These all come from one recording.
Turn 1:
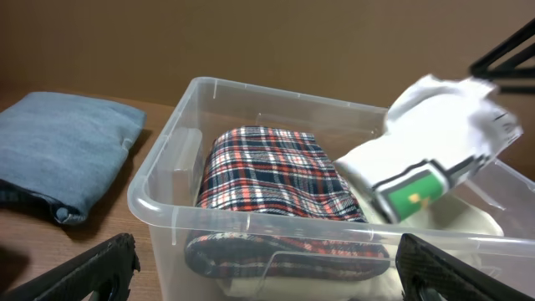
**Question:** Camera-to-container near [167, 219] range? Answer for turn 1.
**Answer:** 159 millimetres

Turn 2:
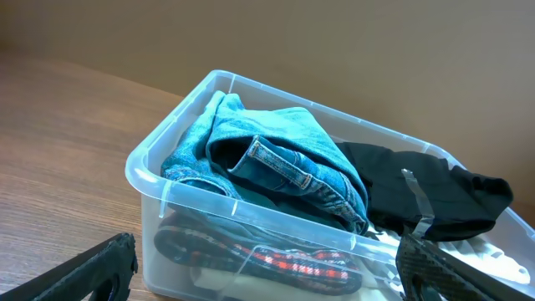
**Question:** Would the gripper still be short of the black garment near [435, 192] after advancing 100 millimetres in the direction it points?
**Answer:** Yes

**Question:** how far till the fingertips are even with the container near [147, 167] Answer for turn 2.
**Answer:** 86 millimetres

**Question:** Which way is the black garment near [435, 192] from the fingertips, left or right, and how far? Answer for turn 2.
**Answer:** Right 184 millimetres

